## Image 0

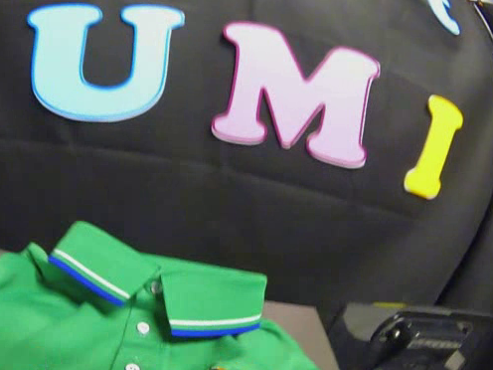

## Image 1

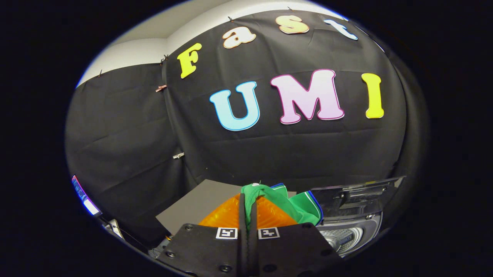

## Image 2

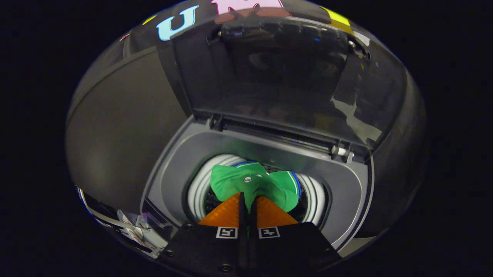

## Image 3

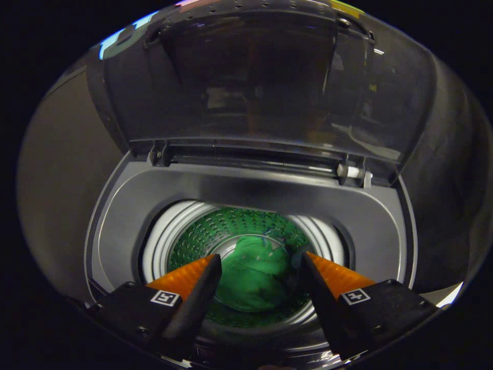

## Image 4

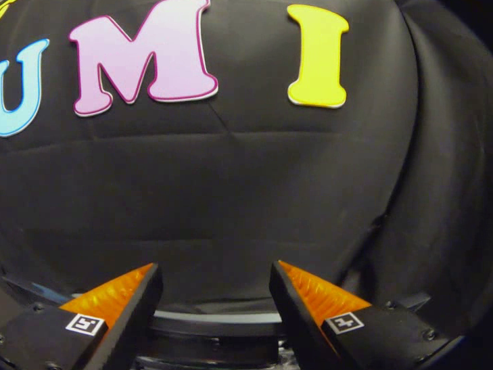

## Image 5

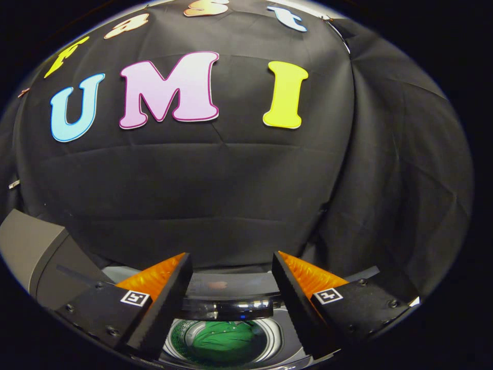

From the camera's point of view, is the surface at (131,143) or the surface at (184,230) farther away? The surface at (184,230)
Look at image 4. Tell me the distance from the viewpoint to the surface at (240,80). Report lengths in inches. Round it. 16 inches
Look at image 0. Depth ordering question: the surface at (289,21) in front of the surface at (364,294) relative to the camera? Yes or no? Yes
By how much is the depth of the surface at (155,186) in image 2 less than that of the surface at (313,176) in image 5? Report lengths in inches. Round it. 20 inches
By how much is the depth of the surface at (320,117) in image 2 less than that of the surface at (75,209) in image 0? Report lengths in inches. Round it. 19 inches
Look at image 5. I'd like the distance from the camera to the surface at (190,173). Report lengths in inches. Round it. 23 inches
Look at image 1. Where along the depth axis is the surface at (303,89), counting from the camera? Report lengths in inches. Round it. 22 inches
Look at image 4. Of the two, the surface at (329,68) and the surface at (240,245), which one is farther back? The surface at (240,245)
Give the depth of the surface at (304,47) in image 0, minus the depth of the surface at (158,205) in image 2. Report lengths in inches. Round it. 20 inches
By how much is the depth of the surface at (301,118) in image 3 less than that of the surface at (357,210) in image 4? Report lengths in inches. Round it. 17 inches
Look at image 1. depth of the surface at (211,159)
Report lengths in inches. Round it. 40 inches
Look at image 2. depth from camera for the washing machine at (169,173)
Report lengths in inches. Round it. 8 inches
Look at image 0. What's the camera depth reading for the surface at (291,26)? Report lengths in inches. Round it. 25 inches
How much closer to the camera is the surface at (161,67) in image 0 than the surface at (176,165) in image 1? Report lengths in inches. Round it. 14 inches
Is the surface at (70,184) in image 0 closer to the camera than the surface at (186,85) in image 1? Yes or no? Yes
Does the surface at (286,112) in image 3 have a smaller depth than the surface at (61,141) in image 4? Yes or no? Yes
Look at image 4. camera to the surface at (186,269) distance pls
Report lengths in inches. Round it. 26 inches
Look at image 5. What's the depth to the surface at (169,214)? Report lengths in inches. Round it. 25 inches
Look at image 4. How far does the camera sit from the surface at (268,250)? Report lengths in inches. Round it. 25 inches
